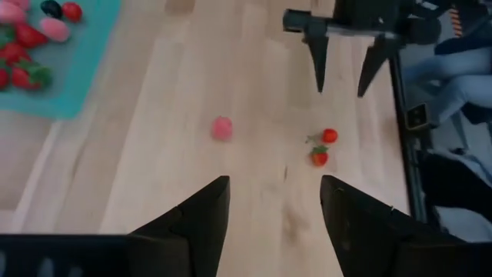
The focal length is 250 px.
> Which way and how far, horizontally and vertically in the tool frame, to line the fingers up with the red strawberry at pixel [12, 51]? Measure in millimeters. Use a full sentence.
The alignment correction needed for the red strawberry at pixel [12, 51] in the gripper's own frame is 313 mm left and 56 mm up.
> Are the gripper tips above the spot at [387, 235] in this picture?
Yes.
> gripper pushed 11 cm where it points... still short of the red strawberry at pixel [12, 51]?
Yes.
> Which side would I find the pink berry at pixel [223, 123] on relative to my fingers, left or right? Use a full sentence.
With respect to the fingers, the pink berry at pixel [223, 123] is located on the left.
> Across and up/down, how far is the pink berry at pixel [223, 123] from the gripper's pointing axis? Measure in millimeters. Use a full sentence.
The sideways and vertical offset from the gripper's axis to the pink berry at pixel [223, 123] is 47 mm left and 44 mm down.
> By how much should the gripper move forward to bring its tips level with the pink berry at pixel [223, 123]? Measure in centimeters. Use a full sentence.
The fingertips would come level with the pink berry at pixel [223, 123] after a forward move of 25.3 cm.
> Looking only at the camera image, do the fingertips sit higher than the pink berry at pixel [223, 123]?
No.
